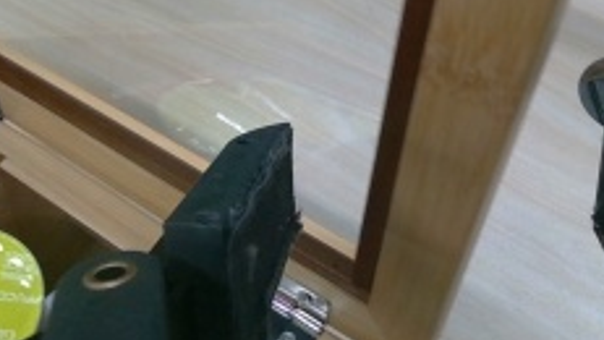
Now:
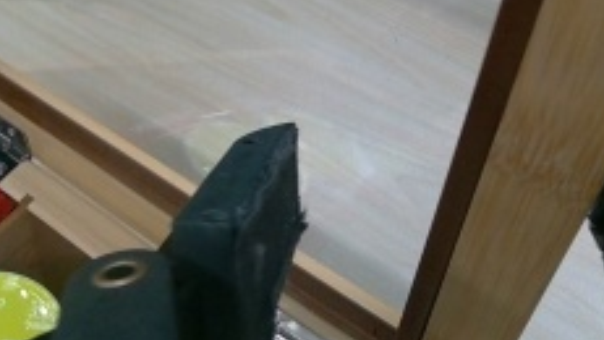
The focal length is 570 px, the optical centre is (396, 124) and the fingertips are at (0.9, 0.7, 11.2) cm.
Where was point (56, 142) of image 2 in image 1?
[29, 102]
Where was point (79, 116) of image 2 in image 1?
[54, 78]
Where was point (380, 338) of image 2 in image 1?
[339, 270]
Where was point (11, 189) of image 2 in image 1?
out of view
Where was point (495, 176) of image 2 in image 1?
[428, 89]
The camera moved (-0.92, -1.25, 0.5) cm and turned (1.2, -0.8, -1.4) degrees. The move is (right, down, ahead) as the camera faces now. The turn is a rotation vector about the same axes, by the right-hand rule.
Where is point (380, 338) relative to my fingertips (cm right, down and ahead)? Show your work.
In image 1: (339, 270)
Lens distortion: small
With the camera's turn undone = (339, 270) rotated by (-1.2, 0.8, 1.4) degrees = (343, 281)
Parallax in y = 281 - 338 = -57 px
Pixels from centre = 281 - 124 = 157 px
Depth = (focal length * move down - pixels from centre * move ahead) / parallax = (570 * (-1.25) - 157 * 0.5) / (-57) = (-712.5 - 78.5) / (-57) = -791 / (-57) = 13.9 cm
Right of the camera = (x - centre x) * depth / focal length = (380 - 396) * 13.9 / 570 = -0.4 cm
Down from the camera = (y - centre y) * depth / focal length = (338 - 124) * 13.9 / 570 = 5.2 cm
Offset = (right, down, depth) - fingertips = (-0.4, 5.2, 13.9) - (0.9, 0.7, 11.2) = (-1.3, 4.5, 2.7) cm
Between the fingers? no
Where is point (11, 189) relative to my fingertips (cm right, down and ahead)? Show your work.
In image 1: out of view, so can't triangulate
Estimated depth ~ 18.2 cm
Right of the camera = (x - centre x) * depth / focal length = (11 - 396) * 18.2 / 570 = -12.3 cm
Down from the camera = (y - centre y) * depth / focal length = (189 - 124) * 18.2 / 570 = 2.1 cm
Offset = (right, down, depth) - fingertips = (-12.3, 2.1, 18.2) - (0.9, 0.7, 11.2) = (-13.2, 1.4, 7.0) cm
Between the fingers? no
